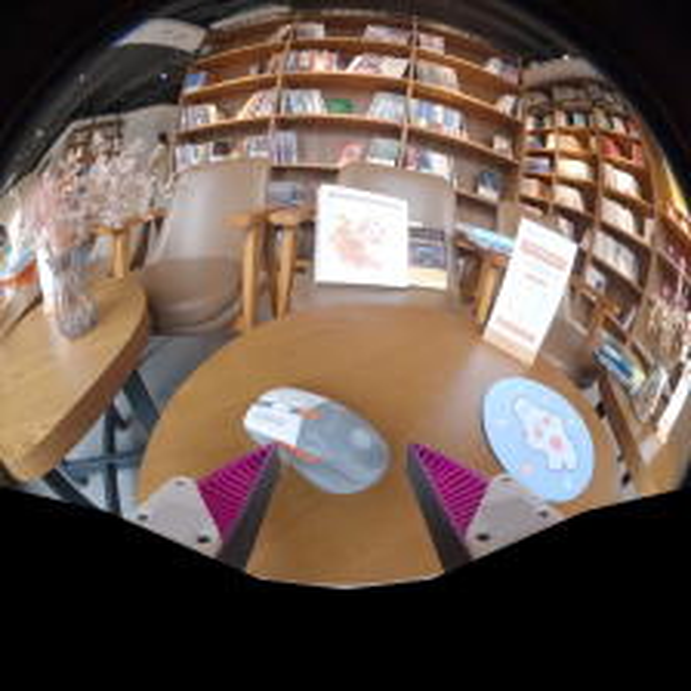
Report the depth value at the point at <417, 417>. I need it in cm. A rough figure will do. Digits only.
27

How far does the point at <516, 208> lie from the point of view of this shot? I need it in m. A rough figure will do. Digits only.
0.84

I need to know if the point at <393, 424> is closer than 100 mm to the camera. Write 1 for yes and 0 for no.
0

